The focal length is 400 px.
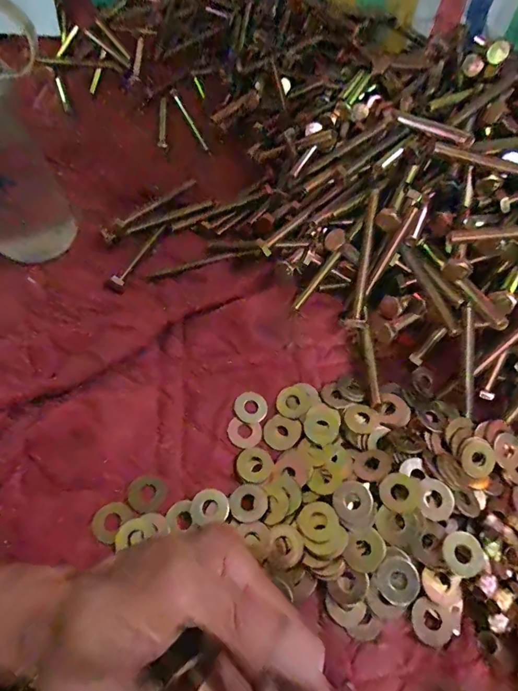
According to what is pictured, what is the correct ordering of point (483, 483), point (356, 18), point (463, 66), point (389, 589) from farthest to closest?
1. point (356, 18)
2. point (463, 66)
3. point (483, 483)
4. point (389, 589)

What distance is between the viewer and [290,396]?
1.005 feet

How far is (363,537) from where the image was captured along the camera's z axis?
25.1cm

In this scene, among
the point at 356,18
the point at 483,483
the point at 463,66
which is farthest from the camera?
the point at 356,18

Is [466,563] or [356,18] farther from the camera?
[356,18]

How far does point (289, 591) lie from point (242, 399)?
0.127 metres

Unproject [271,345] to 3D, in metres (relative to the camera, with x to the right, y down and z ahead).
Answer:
(0.010, 0.000, 0.328)

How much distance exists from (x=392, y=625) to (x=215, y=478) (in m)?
0.136

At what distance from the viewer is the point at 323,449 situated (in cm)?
28.3

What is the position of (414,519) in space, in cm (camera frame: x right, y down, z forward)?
(9.6, 10.7, 24.9)

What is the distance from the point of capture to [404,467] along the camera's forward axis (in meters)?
0.264

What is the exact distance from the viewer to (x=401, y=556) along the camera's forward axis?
0.247m

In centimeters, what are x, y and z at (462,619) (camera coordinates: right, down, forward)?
(12.2, 16.4, 24.3)

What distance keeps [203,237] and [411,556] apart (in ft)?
1.014

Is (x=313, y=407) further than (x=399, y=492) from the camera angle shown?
Yes

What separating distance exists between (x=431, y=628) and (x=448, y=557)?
4.1 cm

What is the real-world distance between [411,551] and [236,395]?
15.2 centimetres

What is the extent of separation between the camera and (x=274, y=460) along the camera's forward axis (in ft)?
0.922

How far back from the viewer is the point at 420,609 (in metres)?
0.242

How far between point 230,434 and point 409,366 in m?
0.151

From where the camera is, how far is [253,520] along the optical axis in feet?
0.850

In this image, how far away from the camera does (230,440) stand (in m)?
0.286

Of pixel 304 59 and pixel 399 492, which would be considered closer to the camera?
pixel 399 492
